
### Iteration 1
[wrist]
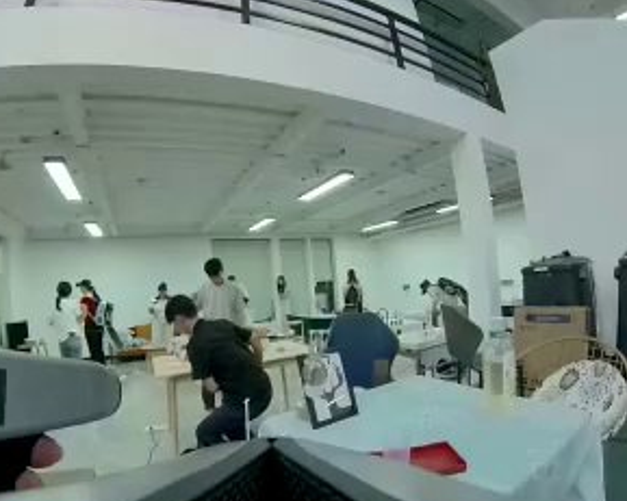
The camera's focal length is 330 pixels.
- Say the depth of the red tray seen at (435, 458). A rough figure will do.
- 0.6 m
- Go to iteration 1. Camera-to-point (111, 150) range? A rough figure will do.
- 3.0 m
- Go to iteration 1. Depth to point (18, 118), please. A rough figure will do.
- 2.0 m

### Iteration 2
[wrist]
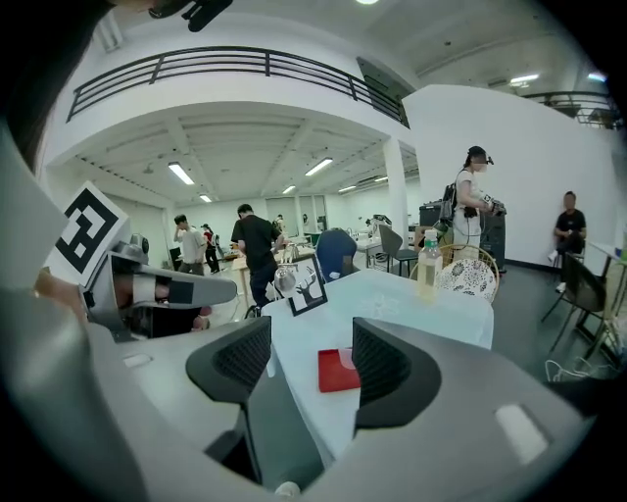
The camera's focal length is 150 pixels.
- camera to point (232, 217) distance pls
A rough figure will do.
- 5.0 m
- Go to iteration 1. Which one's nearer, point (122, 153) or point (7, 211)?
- Point (122, 153)
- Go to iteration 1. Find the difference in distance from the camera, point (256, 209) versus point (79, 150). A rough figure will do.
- 2.4 m
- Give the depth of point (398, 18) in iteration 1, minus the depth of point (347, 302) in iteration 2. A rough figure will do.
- 2.5 m
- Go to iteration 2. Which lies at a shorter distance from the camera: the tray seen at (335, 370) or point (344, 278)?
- The tray seen at (335, 370)
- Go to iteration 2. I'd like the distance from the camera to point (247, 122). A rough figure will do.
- 1.7 m
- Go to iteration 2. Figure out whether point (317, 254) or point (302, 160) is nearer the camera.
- Point (317, 254)
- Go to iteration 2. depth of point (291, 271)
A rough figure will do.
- 0.4 m
